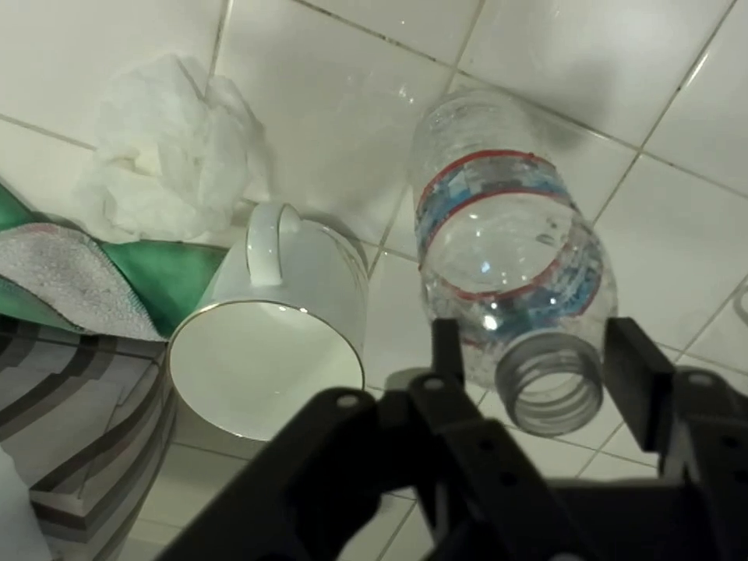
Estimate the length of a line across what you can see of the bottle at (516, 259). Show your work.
Real size: about 5.9 cm
Edge pixels: (427, 310), (585, 221)
Size in pixels = sqrt((585 - 427)^2 + (310 - 221)^2) = 181 px
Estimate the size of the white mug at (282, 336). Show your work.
Real size: about 11.4 cm
Edge pixels: (223, 428), (345, 241)
Size in pixels = sqrt((345 - 223)^2 + (428 - 241)^2) = 223 px
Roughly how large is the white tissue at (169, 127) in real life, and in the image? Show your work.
Real size: about 9.3 cm
Edge pixels: (168, 55), (173, 240)
Size in pixels = sqrt((173 - 168)^2 + (240 - 55)^2) = 185 px
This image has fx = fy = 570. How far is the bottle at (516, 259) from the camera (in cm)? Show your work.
Distance from the camera = focal length * real size / size in pixels = 570 * 5.9 / 181 = 18.6 cm
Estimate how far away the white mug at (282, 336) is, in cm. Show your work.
Distance from the camera = focal length * real size / size in pixels = 570 * 11.4 / 223 = 29.1 cm
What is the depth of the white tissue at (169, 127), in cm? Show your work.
Distance from the camera = focal length * real size / size in pixels = 570 * 9.3 / 185 = 28.7 cm
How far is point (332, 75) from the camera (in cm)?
28.8
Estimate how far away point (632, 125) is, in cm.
30.5
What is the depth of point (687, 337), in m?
0.388
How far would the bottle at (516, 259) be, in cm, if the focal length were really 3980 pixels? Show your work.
Distance from the camera = focal length * real size / size in pixels = 3980 * 5.9 / 181 = 129.7 cm
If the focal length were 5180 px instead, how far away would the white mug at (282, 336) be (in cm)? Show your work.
Distance from the camera = focal length * real size / size in pixels = 5180 * 11.4 / 223 = 264.8 cm
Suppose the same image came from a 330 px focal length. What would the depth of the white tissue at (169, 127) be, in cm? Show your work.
Distance from the camera = focal length * real size / size in pixels = 330 * 9.3 / 185 = 16.6 cm
